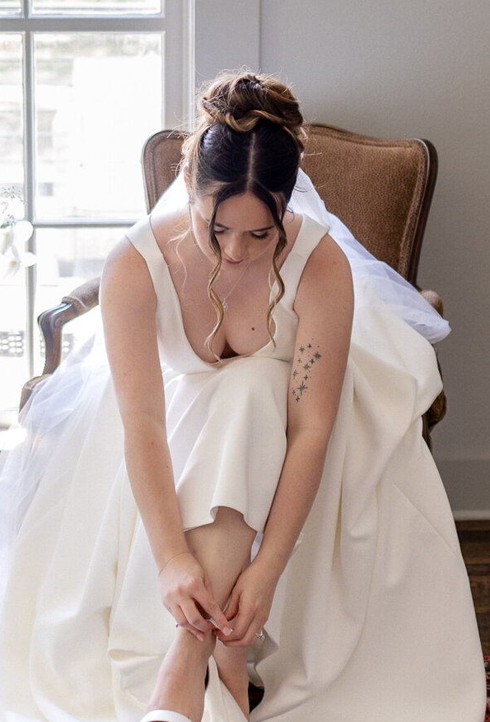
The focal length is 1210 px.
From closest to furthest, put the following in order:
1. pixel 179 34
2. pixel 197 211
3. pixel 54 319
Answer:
pixel 197 211 < pixel 54 319 < pixel 179 34

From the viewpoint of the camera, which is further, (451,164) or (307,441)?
(451,164)

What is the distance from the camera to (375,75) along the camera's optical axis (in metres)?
2.85

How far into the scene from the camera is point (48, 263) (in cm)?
302

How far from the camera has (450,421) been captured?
3.11m

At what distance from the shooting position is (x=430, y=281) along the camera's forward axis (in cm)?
301

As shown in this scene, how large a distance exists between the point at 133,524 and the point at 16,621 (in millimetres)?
262

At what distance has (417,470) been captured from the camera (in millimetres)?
2232

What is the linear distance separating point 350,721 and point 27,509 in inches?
26.7

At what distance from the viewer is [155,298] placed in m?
2.08

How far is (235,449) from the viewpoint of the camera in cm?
197

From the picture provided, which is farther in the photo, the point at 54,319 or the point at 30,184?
the point at 30,184

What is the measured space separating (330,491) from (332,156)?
2.99ft

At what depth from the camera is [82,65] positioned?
287cm

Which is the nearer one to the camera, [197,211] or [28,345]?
[197,211]

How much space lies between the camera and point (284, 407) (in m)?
2.08

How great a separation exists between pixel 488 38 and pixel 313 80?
44 cm

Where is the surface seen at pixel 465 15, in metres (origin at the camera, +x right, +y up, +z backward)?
(0.53, 0.83, -2.83)

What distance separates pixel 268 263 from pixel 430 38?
1030 mm

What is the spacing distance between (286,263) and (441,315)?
907mm

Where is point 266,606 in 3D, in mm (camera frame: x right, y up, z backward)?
(34, -384, -1971)

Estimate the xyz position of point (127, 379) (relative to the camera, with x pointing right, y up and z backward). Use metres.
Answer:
(-0.20, -0.03, -2.05)

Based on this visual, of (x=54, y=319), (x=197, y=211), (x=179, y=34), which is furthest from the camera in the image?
(x=179, y=34)
